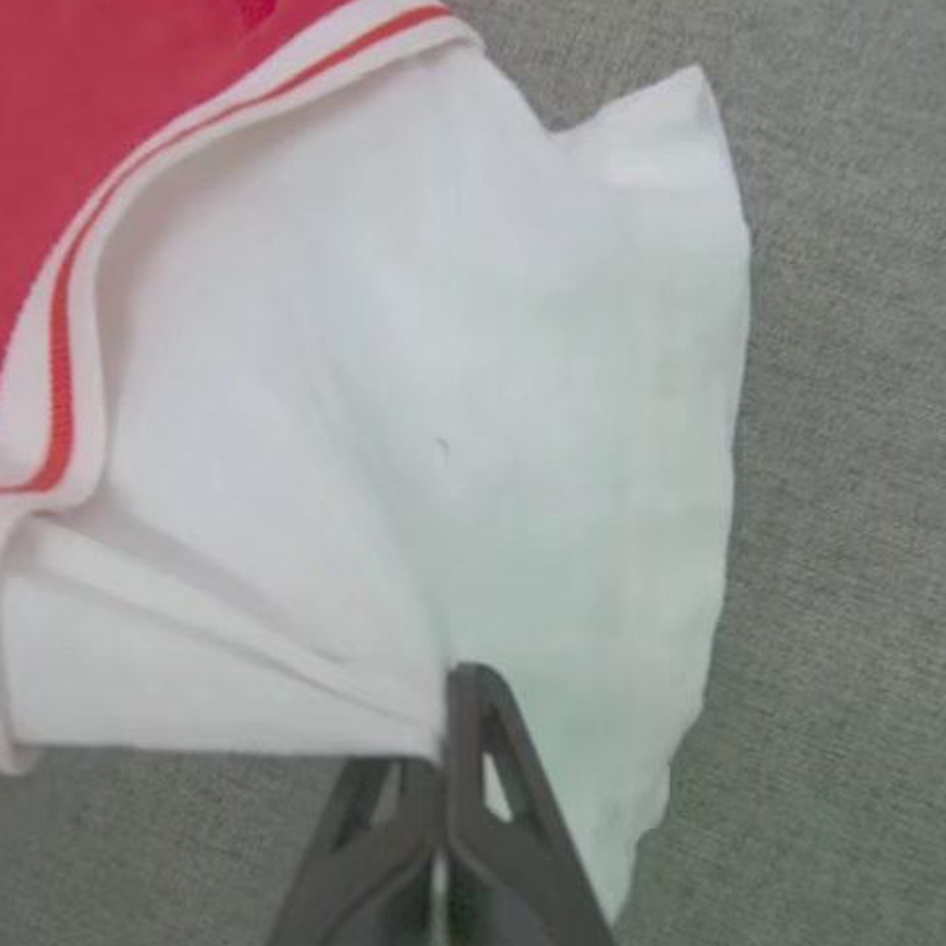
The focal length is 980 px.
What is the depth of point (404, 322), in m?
0.134
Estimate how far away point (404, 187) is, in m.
0.145
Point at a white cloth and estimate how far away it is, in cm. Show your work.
Pixel: (424, 292)
Endpoints: (100, 330), (729, 515)
Apparent span = sqrt((729 - 100)^2 + (515 - 330)^2) = 656 px
Actual span: about 9.3 cm
Distance from the camera = focal length * actual span / apparent span = 980 * 9.3 / 656 = 13.9 cm
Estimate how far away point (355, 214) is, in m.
0.142
